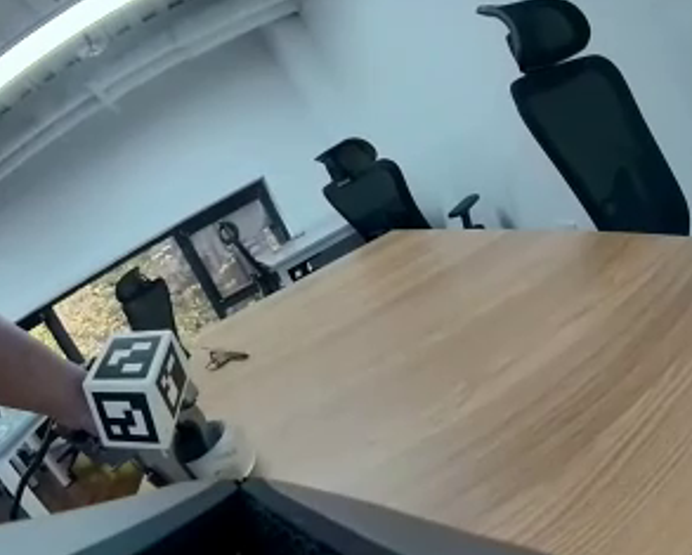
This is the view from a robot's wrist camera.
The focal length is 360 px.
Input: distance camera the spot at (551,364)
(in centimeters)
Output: 35.4 cm.
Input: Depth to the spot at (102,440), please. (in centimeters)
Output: 22.8 cm.
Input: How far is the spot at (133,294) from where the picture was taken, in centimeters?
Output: 182.6 cm.
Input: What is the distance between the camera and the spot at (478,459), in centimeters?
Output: 28.0 cm.
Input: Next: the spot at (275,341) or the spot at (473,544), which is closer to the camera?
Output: The spot at (473,544).
